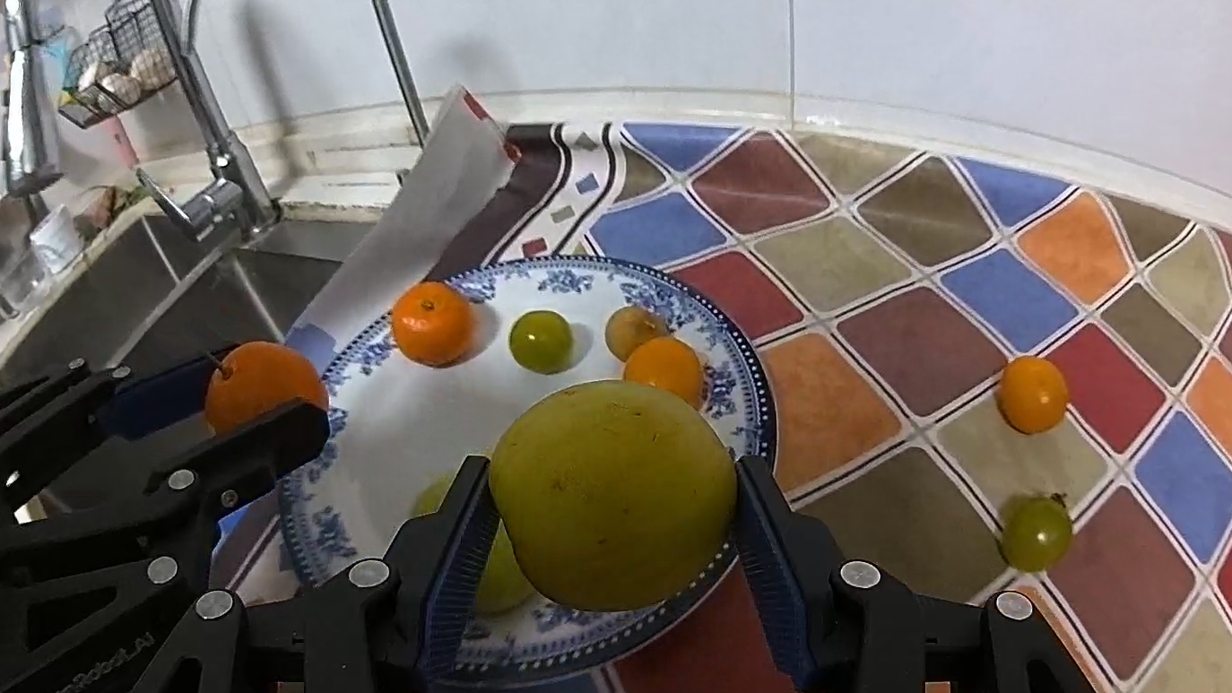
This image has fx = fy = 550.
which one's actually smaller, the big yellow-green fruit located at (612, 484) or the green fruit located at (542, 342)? the green fruit
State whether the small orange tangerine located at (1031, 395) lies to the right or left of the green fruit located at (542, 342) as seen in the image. right
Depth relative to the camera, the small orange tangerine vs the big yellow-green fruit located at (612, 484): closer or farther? farther
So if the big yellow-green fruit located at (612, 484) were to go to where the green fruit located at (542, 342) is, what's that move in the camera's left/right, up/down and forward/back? left: 3.1 cm, up: 1.7 cm, forward: 15.4 cm
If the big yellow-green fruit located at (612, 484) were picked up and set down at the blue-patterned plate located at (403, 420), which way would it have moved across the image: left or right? left
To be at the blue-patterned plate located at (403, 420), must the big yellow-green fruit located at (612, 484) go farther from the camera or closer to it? farther
